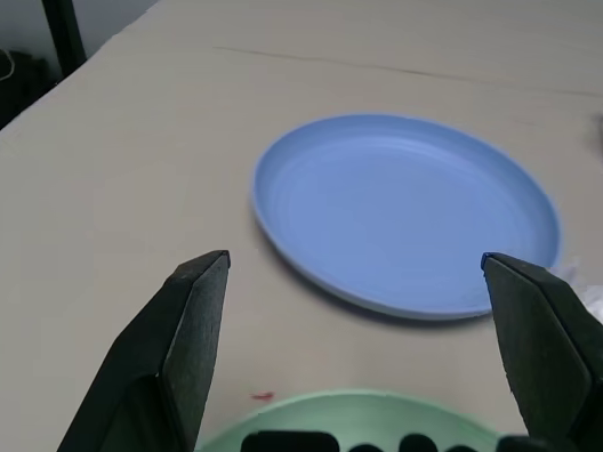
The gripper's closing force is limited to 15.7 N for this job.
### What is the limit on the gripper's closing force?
The gripper's closing force is limited to 15.7 N.

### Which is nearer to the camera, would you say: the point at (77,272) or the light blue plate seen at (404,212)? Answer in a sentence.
The nearer one is the point at (77,272).

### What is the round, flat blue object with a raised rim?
Plate

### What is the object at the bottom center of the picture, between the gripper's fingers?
It is the edge of a round, pale green dish or plate.

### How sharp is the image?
Slightly soft and blurry

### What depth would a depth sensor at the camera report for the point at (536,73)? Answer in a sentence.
It's about 48.4 centimetres away.

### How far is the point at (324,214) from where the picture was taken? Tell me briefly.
28.3 centimetres.

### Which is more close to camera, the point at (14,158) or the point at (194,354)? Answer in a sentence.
The point at (194,354) is closest.

